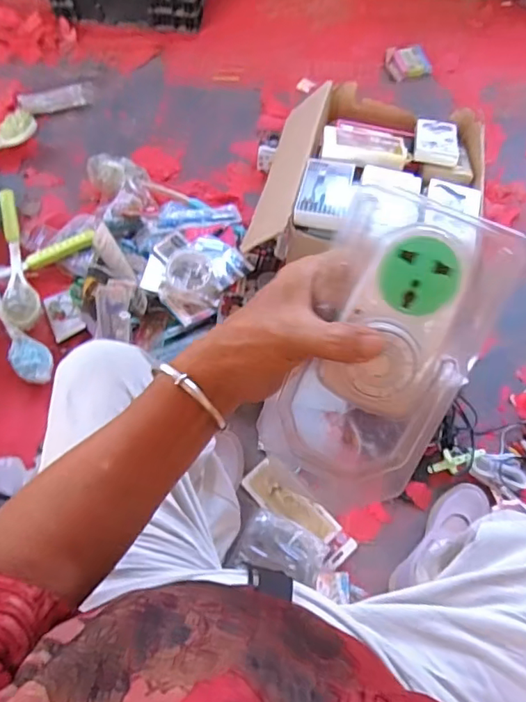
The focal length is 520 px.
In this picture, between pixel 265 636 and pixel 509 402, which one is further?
pixel 509 402

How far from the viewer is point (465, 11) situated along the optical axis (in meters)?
1.46

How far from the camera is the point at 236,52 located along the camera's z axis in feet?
4.57

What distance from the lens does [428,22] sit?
1431 mm

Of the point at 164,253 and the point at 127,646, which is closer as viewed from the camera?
the point at 127,646

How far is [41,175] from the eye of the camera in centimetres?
119.6

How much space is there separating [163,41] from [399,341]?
57.07 inches

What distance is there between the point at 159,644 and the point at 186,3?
152.4cm

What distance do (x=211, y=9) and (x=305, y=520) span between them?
1.39m

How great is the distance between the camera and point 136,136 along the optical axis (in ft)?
4.16

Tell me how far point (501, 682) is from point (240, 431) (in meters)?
0.55

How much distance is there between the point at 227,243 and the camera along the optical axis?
1.06 m

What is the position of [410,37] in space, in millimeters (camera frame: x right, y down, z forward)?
(394, -840, 1414)

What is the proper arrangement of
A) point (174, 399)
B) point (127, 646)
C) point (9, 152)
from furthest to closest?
1. point (9, 152)
2. point (174, 399)
3. point (127, 646)

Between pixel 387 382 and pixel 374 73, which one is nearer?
pixel 387 382

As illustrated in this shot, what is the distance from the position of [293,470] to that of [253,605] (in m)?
0.60

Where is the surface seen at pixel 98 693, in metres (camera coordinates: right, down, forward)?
(-0.063, 0.132, 0.200)

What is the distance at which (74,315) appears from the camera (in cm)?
102.9

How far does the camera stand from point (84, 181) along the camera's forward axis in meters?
1.17

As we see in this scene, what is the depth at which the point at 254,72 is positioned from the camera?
1362mm

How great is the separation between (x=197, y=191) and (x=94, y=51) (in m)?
0.59

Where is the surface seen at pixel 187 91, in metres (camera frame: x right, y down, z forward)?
(-0.193, -0.662, 1.337)

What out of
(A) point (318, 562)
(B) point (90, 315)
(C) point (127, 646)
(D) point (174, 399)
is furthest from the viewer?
(B) point (90, 315)
